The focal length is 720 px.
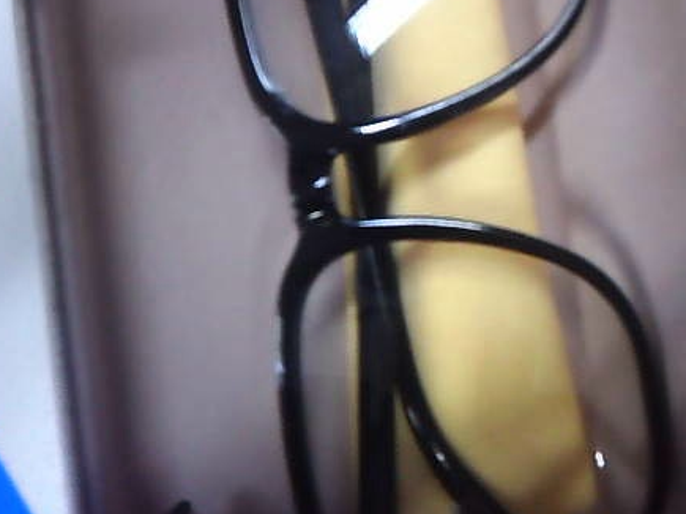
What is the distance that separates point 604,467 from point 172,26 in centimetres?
12.6

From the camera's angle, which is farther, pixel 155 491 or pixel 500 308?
pixel 155 491

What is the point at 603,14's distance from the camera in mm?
121

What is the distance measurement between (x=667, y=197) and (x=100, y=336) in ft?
0.410

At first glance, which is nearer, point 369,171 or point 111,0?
point 369,171

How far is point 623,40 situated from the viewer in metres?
0.120

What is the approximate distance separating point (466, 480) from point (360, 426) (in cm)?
2.1

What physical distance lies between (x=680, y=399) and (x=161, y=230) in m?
0.110

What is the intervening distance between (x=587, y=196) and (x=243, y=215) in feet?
0.231

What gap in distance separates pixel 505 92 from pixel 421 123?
0.016 meters

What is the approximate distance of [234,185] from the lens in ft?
0.505

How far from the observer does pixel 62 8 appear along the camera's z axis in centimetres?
17.2

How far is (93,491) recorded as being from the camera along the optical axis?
0.172m

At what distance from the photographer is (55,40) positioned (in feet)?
0.568

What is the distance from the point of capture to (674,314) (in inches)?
4.66

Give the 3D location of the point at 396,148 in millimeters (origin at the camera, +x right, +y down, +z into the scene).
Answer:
(10, -20, 129)

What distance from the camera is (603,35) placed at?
0.121m

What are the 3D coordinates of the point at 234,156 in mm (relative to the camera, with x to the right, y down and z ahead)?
(-23, -21, 154)

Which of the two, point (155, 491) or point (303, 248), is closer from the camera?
point (303, 248)

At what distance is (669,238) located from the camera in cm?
11.8

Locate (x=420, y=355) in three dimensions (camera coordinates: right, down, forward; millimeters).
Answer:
(14, 18, 128)
